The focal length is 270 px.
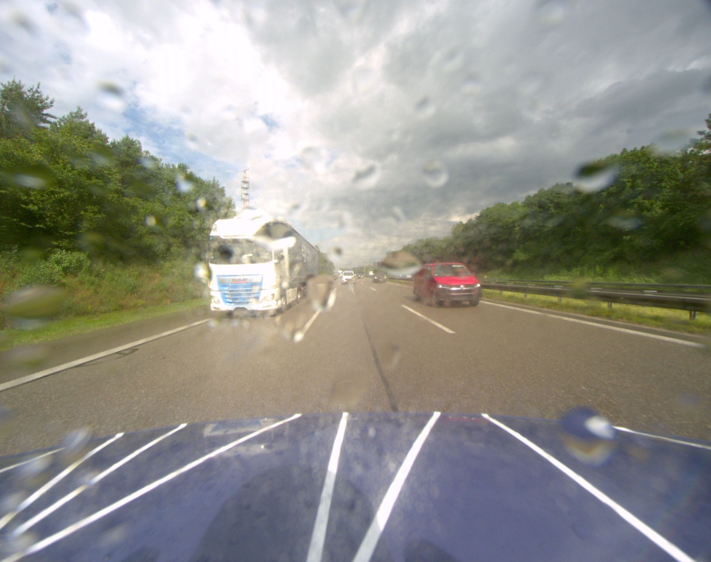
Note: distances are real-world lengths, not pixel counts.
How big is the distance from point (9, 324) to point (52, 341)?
9.64 ft

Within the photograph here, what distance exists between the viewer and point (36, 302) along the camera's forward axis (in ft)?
33.1

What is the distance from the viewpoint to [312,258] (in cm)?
2086

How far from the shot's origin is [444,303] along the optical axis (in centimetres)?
1327

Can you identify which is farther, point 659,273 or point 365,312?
point 659,273

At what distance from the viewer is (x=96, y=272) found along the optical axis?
14382 mm

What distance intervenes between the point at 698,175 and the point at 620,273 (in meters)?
16.4

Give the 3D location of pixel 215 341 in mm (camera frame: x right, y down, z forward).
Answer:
(-3715, 1586, 7012)

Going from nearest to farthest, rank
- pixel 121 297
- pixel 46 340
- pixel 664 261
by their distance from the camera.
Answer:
pixel 46 340, pixel 121 297, pixel 664 261

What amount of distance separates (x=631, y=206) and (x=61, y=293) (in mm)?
53251

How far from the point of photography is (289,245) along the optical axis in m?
12.5

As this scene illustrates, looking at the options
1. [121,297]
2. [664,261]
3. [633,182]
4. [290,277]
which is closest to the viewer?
[290,277]

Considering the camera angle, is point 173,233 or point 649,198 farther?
point 649,198

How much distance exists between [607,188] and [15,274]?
55.5m

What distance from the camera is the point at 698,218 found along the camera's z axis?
28210 millimetres

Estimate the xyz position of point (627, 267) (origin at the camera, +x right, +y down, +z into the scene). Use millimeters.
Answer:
(33296, -1714, 34473)

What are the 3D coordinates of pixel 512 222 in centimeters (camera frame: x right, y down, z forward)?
(3342, -1260, 5889)

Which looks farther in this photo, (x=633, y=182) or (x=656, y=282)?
(x=633, y=182)

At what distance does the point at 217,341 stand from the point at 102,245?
1799 cm

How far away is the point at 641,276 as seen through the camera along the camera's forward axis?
30.2 metres

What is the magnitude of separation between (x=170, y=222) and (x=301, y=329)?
78.4ft

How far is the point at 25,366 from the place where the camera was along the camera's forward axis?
526 centimetres

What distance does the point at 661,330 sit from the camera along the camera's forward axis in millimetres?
6689
